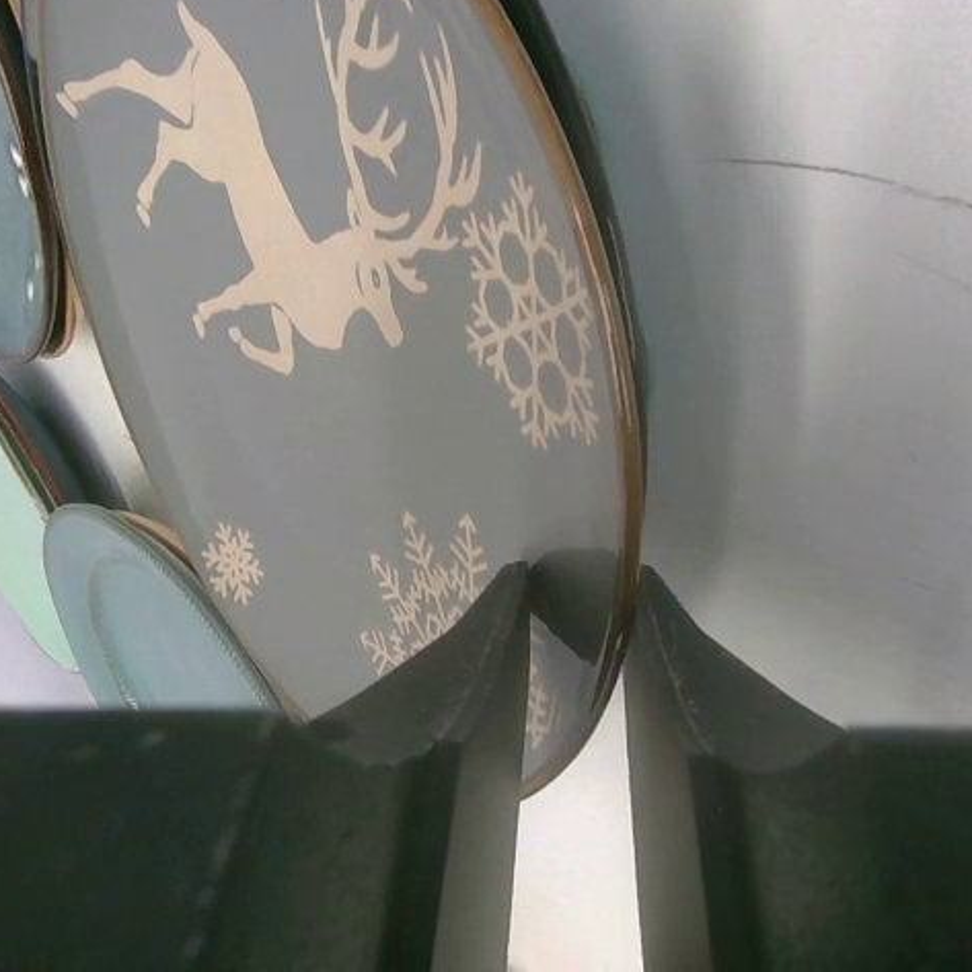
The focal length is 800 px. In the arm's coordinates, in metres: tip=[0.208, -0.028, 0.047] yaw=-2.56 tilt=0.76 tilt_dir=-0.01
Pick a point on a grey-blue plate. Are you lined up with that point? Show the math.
Grey-blue plate: at (153, 644)
Where the gripper would land if lowered straight down: (574, 584)
Offset right in the image: about -0.271 m
Offset up in the image: about -0.158 m
Image right, in the arm's axes = (cos(yaw), sin(yaw)) = (cos(-2.56), sin(-2.56)) = (-0.836, -0.549)
Image up, in the arm's axes = (-sin(yaw), cos(yaw)) = (0.549, -0.836)
Move = offset right * image right + offset up * image up = -0.271 * (-0.836, -0.549) + (-0.158) * (0.549, -0.836) = (0.140, 0.281) m
Goal = tip + move = (0.208, -0.028) + (0.140, 0.281) = (0.348, 0.253) m
Length of the move = sqrt(0.140^2 + 0.281^2) = 0.314 m
Lined up (within 0.02 m)? 0.314 >= 0.02, so no
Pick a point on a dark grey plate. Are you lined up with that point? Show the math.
Dark grey plate: at (366, 340)
Where the gripper would land if lowered straight down: (574, 584)
Offset right in the image: about -0.065 m
Offset up in the image: about 0.032 m
Image right, in the arm's axes = (cos(yaw), sin(yaw)) = (cos(-2.56), sin(-2.56)) = (-0.836, -0.549)
Image up, in the arm's axes = (-sin(yaw), cos(yaw)) = (0.549, -0.836)
Move = offset right * image right + offset up * image up = -0.065 * (-0.836, -0.549) + 0.032 * (0.549, -0.836) = (0.072, 0.009) m
Goal = tip + move = (0.208, -0.028) + (0.072, 0.009) = (0.280, -0.019) m
Length of the move = sqrt(0.072^2 + 0.009^2) = 0.073 m
Lined up (within 0.02 m)? 0.073 >= 0.02, so no
